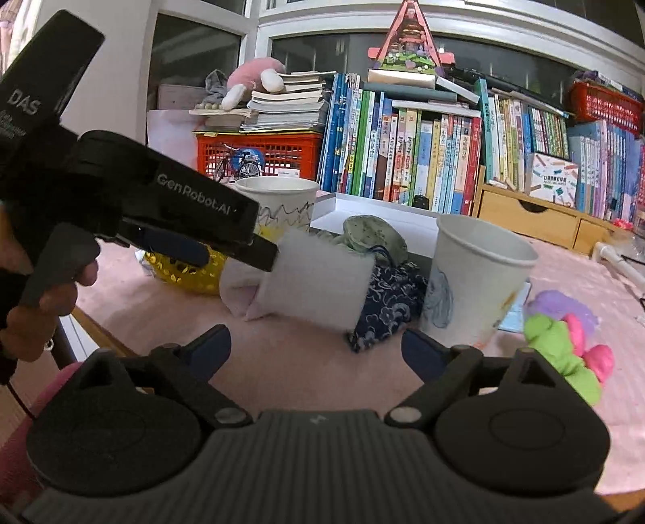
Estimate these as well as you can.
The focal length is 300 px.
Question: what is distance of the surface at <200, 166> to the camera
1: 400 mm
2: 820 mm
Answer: 2

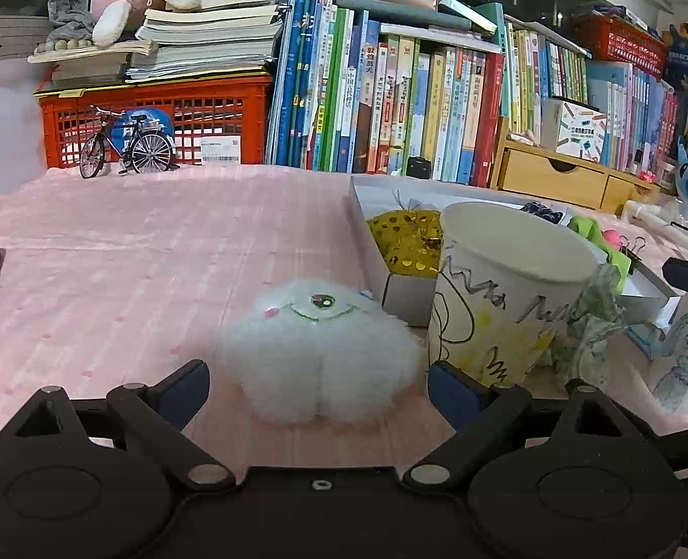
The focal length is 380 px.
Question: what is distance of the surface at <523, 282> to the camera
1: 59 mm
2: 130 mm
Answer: 2

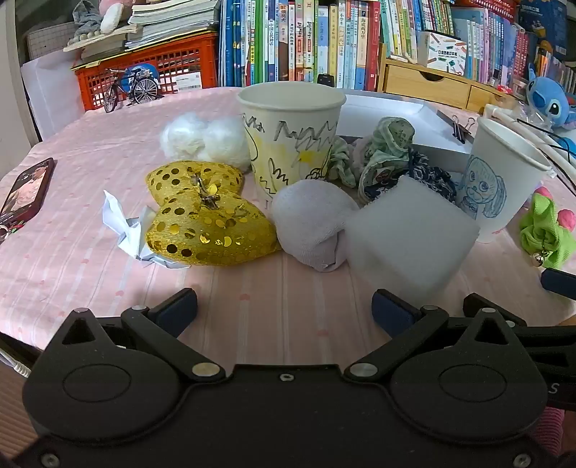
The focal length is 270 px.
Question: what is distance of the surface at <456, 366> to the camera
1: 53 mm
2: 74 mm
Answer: 1

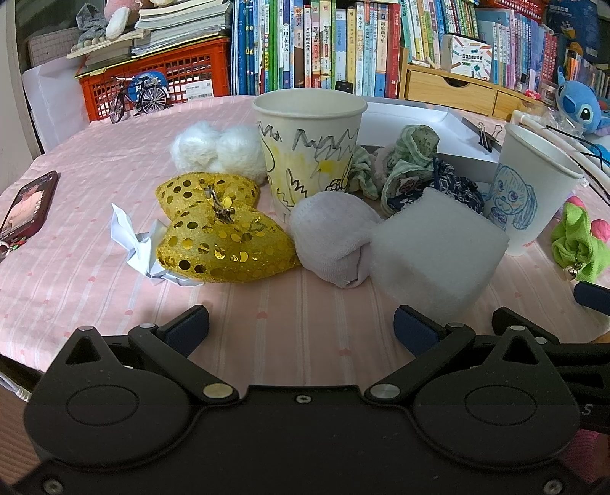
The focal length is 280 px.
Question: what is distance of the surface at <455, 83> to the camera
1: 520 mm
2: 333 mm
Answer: 1

